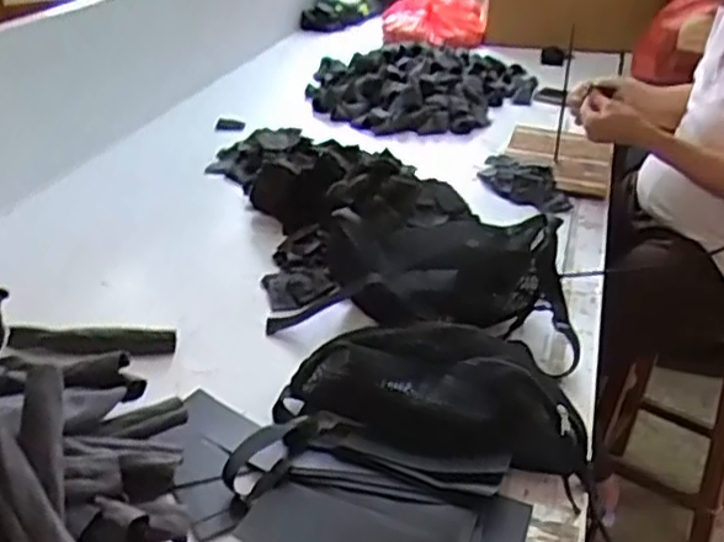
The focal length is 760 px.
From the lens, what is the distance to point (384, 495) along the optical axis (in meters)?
0.651

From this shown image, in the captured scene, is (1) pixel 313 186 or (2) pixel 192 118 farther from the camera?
(2) pixel 192 118

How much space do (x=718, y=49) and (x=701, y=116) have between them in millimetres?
119

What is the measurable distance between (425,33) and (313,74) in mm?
369

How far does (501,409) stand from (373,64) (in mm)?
1120

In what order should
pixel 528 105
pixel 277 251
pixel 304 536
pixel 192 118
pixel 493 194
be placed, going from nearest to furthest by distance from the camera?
1. pixel 304 536
2. pixel 277 251
3. pixel 493 194
4. pixel 192 118
5. pixel 528 105

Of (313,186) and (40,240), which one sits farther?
(40,240)

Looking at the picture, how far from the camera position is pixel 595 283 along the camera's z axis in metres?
0.990

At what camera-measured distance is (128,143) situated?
52.93 inches

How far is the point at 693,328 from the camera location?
1372 millimetres

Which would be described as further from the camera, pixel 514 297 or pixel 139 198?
pixel 139 198

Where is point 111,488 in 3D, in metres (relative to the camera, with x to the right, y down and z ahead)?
(-0.193, 0.167, 0.587)

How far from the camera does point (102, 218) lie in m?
1.261

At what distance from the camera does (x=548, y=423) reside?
0.685 meters

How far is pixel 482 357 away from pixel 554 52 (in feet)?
4.110

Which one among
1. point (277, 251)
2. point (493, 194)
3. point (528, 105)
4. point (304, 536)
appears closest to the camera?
point (304, 536)

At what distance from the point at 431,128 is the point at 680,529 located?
1.038 meters

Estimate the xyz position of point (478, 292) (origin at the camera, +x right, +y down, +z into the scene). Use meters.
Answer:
(0.138, 0.026, 0.905)

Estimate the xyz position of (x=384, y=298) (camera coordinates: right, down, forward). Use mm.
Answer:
(25, 31, 851)

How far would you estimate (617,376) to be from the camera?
1.513 meters

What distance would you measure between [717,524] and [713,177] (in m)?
0.779

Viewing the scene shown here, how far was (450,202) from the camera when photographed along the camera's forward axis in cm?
101.5

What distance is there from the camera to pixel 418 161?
1.403 meters
